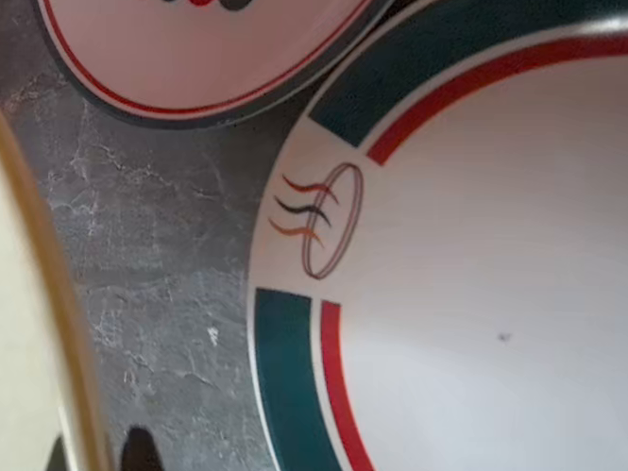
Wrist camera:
(1) What depth does the camera see the surface at (96, 426) at (millimeters)? Format: JSON
Solution: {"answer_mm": 73}
(2) Of the surface at (120, 294) and the surface at (59, 308), which has the smaller depth? Format: JSON
Solution: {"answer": "surface at (59, 308)"}
(3) Estimate how far the surface at (59, 308) lies from the surface at (153, 223) in the physical scene. (Unit: millimeters) Format: JSON
Solution: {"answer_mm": 190}
